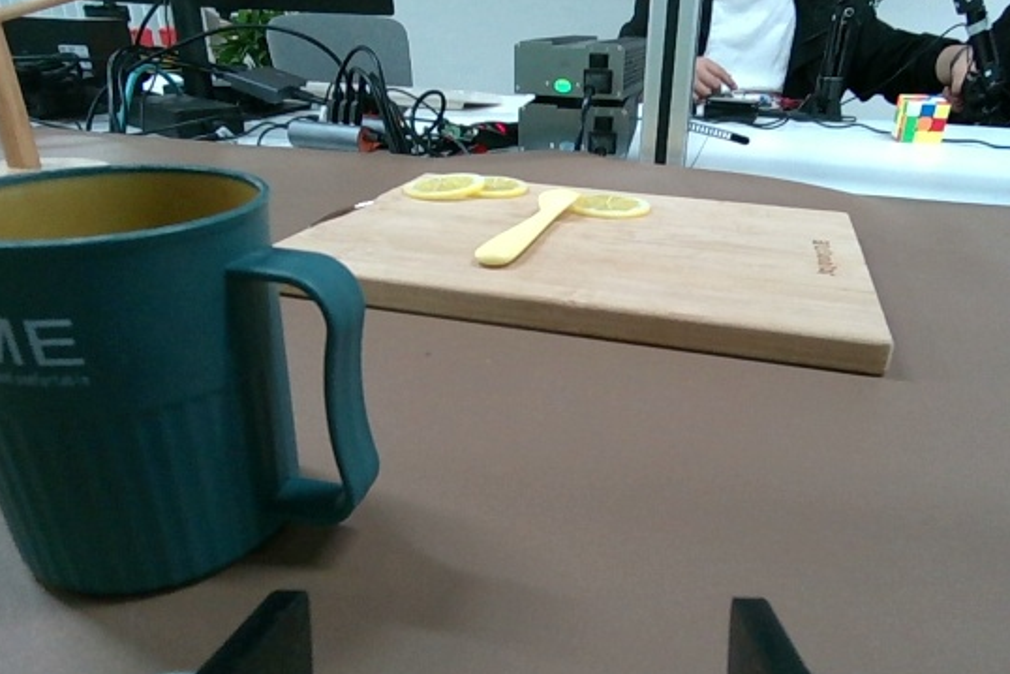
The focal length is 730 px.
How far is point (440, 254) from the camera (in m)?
0.40
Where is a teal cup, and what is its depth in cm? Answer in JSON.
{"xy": [130, 413], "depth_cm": 16.7}
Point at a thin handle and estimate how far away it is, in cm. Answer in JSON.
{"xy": [308, 498], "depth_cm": 20.3}
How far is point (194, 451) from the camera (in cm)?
17.9
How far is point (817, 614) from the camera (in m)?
0.19
